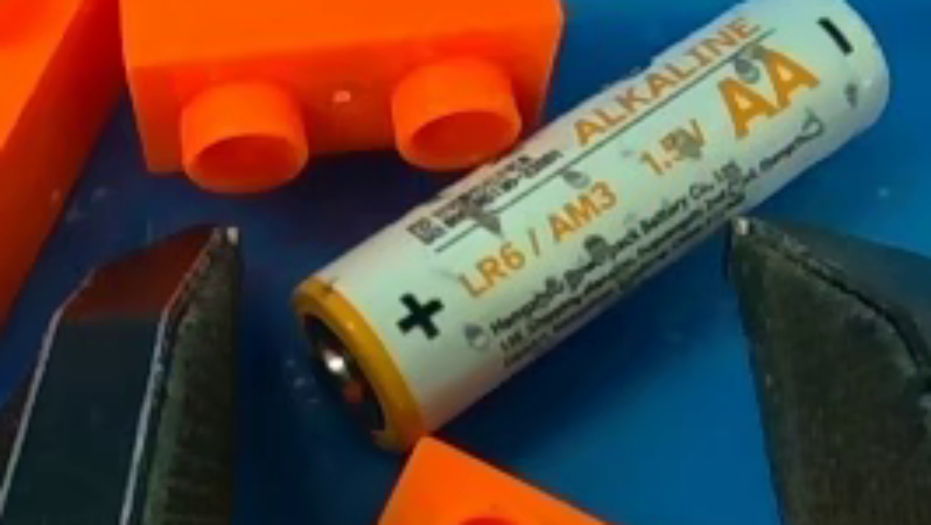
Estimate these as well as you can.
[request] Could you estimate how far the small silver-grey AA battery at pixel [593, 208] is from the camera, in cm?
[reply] 10.0 centimeters, roughly.
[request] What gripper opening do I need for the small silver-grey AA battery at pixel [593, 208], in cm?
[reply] The small silver-grey AA battery at pixel [593, 208]: about 1.3 centimeters.
